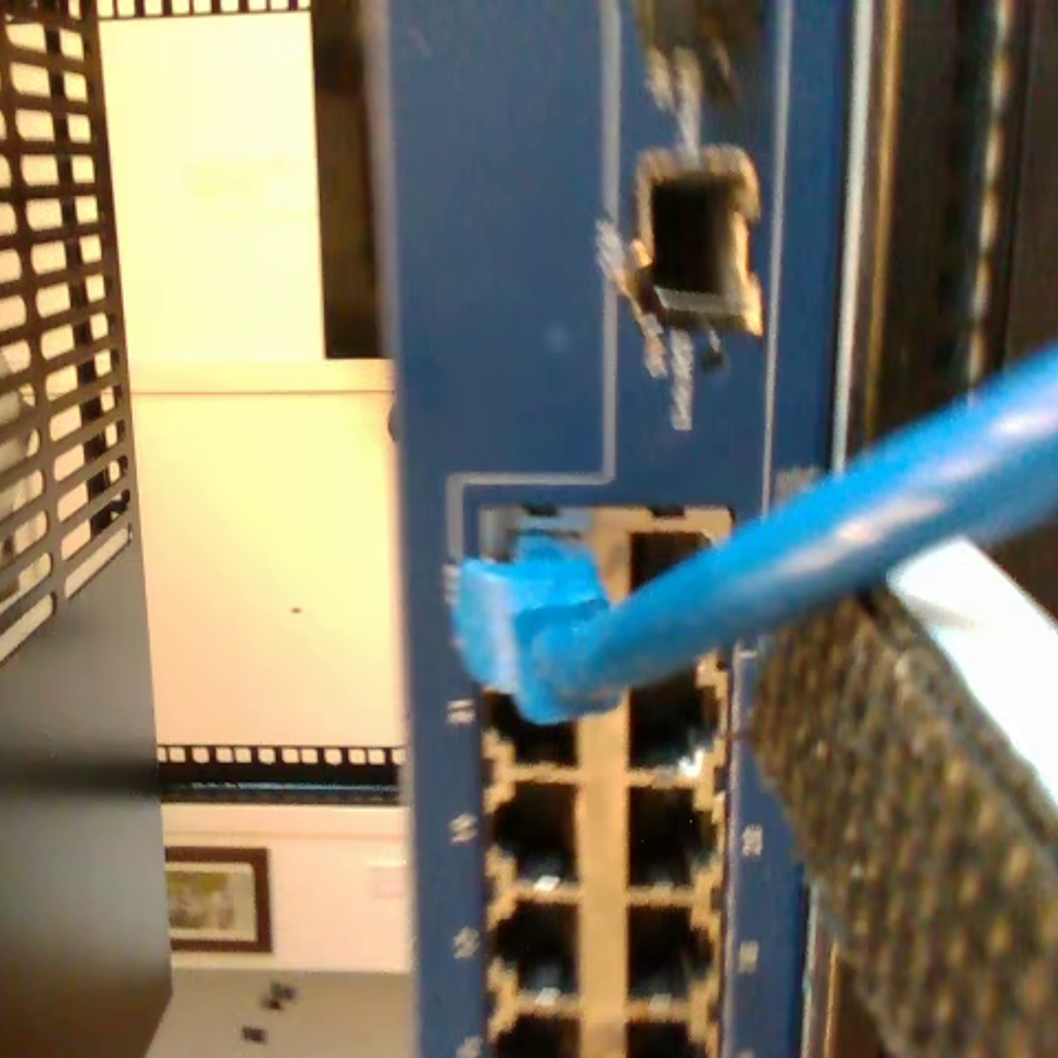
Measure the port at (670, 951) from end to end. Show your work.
Actual span ≈ 1.3 cm
Edge pixels: (670, 909), (670, 997)
Apparent span = 997 - 909 = 88 px
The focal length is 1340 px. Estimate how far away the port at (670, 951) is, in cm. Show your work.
Depth = focal length * actual span / apparent span = 1340 * 1.3 / 88 = 19.8 cm
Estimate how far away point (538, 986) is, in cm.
20.4
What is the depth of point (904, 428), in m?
0.157
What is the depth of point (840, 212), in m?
0.163
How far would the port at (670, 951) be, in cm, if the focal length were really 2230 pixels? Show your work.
Depth = focal length * actual span / apparent span = 2230 * 1.3 / 88 = 32.9 cm
